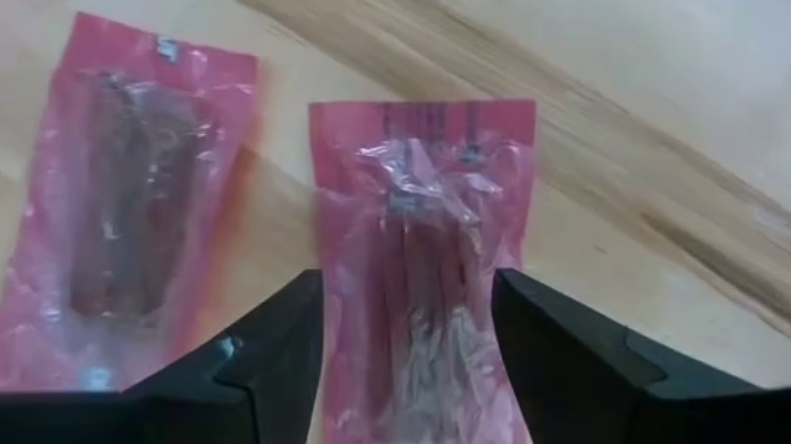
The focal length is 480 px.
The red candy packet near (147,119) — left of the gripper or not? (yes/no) yes
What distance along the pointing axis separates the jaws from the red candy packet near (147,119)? 0.032 meters or so.
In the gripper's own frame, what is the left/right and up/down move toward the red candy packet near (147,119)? The gripper should go 0.072 meters to the left and 0.034 meters up.
